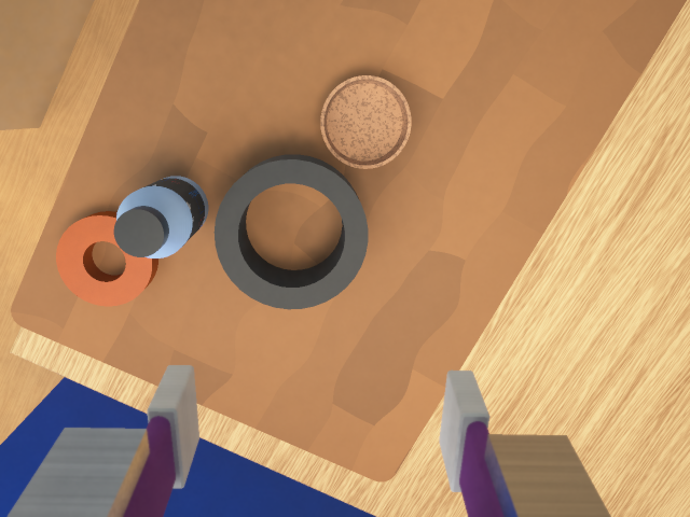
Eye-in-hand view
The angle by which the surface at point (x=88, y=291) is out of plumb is 90°.
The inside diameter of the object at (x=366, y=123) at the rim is 6.2 centimetres.
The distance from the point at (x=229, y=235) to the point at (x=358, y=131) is 12.5 centimetres.
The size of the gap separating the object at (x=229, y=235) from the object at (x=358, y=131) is 0.7 centimetres.
